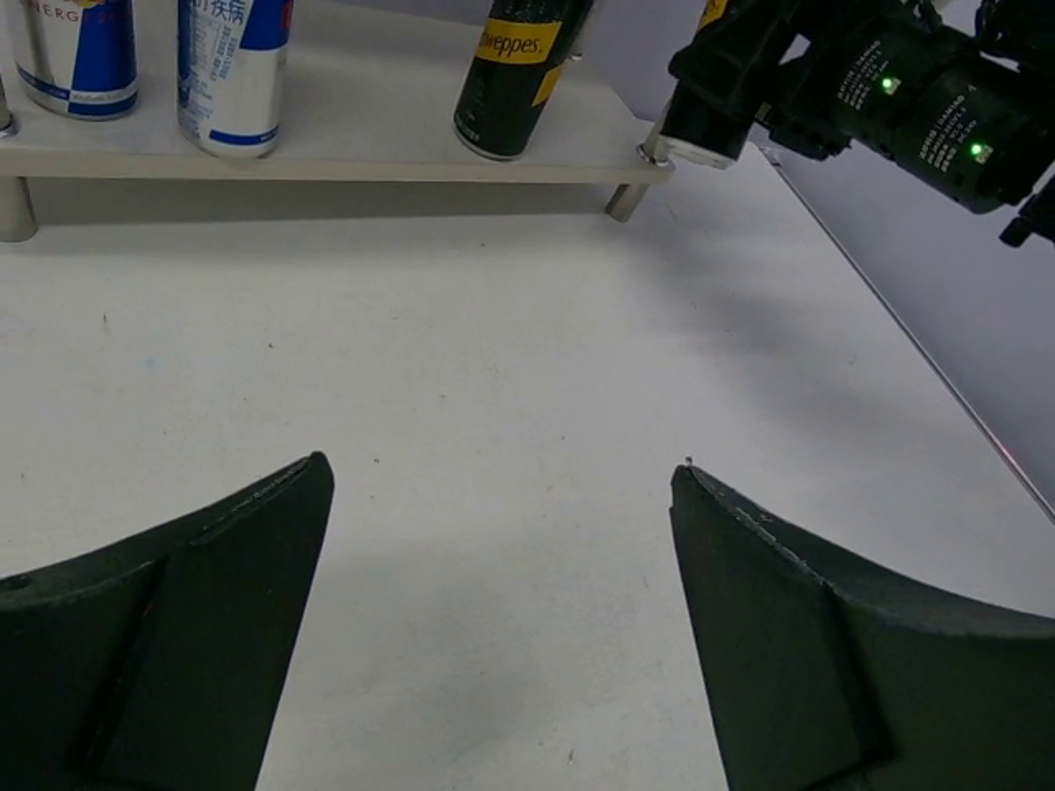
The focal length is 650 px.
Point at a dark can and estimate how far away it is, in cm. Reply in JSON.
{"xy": [529, 37], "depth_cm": 38.7}
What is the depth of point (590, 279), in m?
0.532
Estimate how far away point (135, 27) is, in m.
0.389
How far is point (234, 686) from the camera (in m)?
0.102
